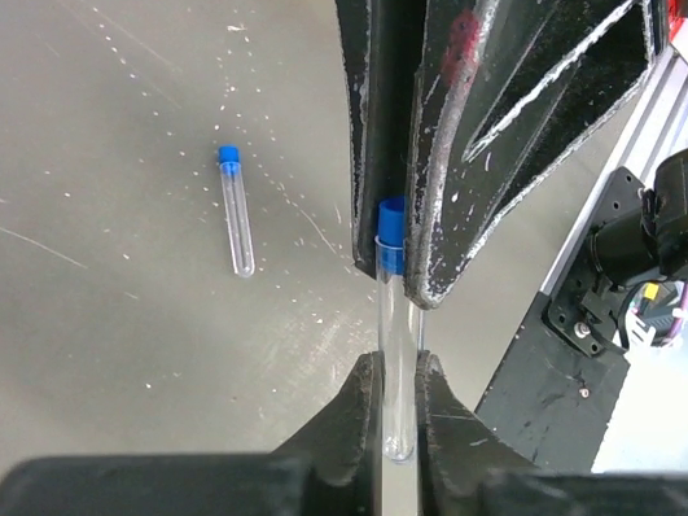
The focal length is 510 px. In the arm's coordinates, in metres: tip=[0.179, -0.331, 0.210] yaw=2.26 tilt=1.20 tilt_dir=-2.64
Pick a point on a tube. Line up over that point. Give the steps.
Tube: at (401, 318)
Going straight down, the gripper lands at: (401, 368)
Gap right in the image ≈ -0.009 m
Gap up in the image ≈ 0.010 m
Image right, in the arm's axes = (cos(yaw), sin(yaw)) = (cos(2.26), sin(2.26)) = (-0.636, 0.772)
Image up, in the arm's axes = (-sin(yaw), cos(yaw)) = (-0.772, -0.636)
Move = gap right * image right + gap up * image up = -0.009 * (-0.636, 0.772) + 0.010 * (-0.772, -0.636) = (-0.002, -0.013) m
New position = tip + move = (0.179, -0.331) + (-0.002, -0.013) = (0.177, -0.344) m
Distance to move = sqrt((-0.002)^2 + (-0.013)^2) = 0.013 m
Already lined up (within 0.02 m)? 0.013 < 0.02, so yes
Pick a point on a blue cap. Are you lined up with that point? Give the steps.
Blue cap: at (228, 153)
Going straight down, the gripper lands at: (401, 368)
Gap right in the image ≈ -0.046 m
Gap up in the image ≈ 0.163 m
Image right, in the arm's axes = (cos(yaw), sin(yaw)) = (cos(2.26), sin(2.26)) = (-0.636, 0.772)
Image up, in the arm's axes = (-sin(yaw), cos(yaw)) = (-0.772, -0.636)
Move = gap right * image right + gap up * image up = -0.046 * (-0.636, 0.772) + 0.163 * (-0.772, -0.636) = (-0.097, -0.139) m
New position = tip + move = (0.179, -0.331) + (-0.097, -0.139) = (0.082, -0.470) m
Distance to move = sqrt((-0.097)^2 + (-0.139)^2) = 0.169 m
Lined up (within 0.02 m)? 0.169 >= 0.02, so no
